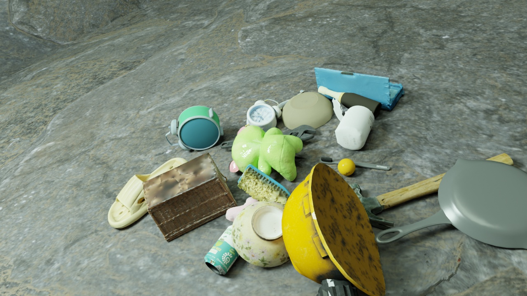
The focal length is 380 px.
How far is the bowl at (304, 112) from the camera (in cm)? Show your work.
Opposite edges: (282, 110), (333, 110)
True span across the view ≈ 14.7 cm
Span in the image = 333 - 282 = 51 px
Depth = focal length · true span / span in the image = 380 · 14.7 / 51 = 109.5 cm
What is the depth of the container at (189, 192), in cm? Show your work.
Opposite edges: (150, 214), (225, 177)
True span across the view ≈ 20.2 cm
Span in the image = √((225 - 150)² + (214 - 177)²) = 84 px
Depth = focal length · true span / span in the image = 380 · 20.2 / 84 = 91.4 cm
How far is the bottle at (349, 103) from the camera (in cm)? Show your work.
Opposite edges: (317, 89), (379, 109)
True span across the view ≈ 18.1 cm
Span in the image = √((379 - 317)² + (109 - 89)²) = 65 px
Depth = focal length · true span / span in the image = 380 · 18.1 / 65 = 105.8 cm
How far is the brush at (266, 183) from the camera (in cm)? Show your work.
Opposite edges: (242, 174), (285, 203)
True span across the view ≈ 11.9 cm
Span in the image = √((285 - 242)² + (203 - 174)²) = 52 px
Depth = focal length · true span / span in the image = 380 · 11.9 / 52 = 87.0 cm
